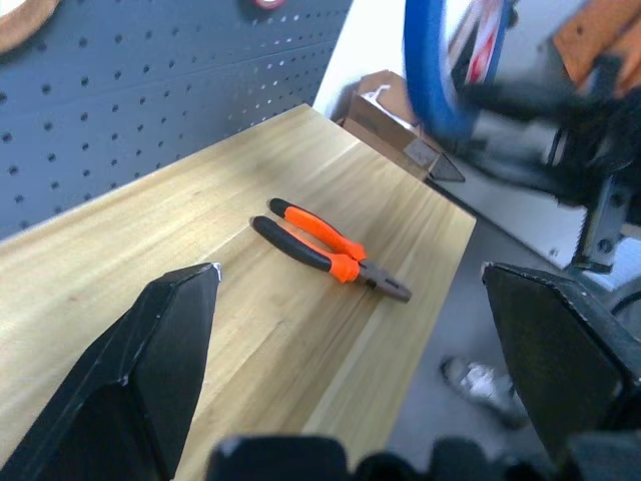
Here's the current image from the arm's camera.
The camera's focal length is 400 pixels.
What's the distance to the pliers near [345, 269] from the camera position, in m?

Approximately 0.348 meters.

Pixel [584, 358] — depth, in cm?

Approximately 6.8 centimeters.

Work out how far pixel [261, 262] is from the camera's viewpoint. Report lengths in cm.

Approximately 33.8 centimeters.

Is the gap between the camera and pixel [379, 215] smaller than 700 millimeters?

Yes.

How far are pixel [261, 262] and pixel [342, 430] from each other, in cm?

Somewhere around 14.6 centimeters.

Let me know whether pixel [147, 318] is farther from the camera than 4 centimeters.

Yes.

